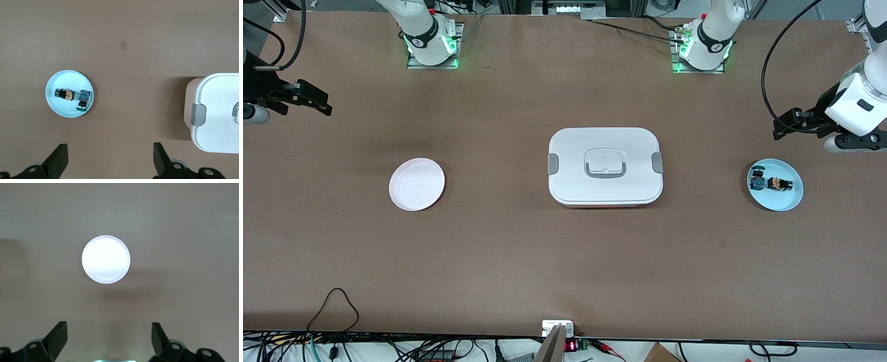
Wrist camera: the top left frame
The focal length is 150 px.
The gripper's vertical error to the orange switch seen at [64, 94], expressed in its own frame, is 1.8 centimeters up.
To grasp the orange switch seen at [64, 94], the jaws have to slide left.
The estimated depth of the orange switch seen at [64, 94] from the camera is 53.6 centimeters.
